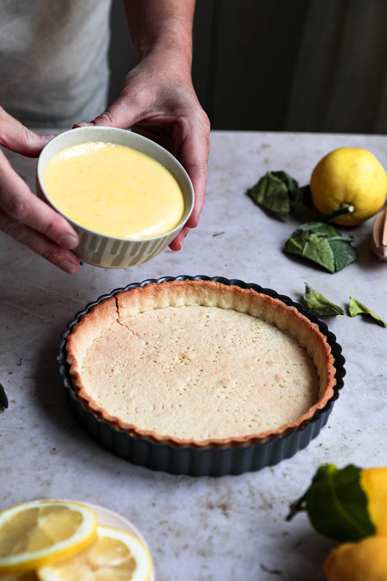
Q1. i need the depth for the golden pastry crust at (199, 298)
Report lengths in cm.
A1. About 82.4 centimeters.

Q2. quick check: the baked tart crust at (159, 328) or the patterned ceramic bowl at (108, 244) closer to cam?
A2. The patterned ceramic bowl.

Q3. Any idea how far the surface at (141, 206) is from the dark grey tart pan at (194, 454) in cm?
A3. About 19.5 centimeters.

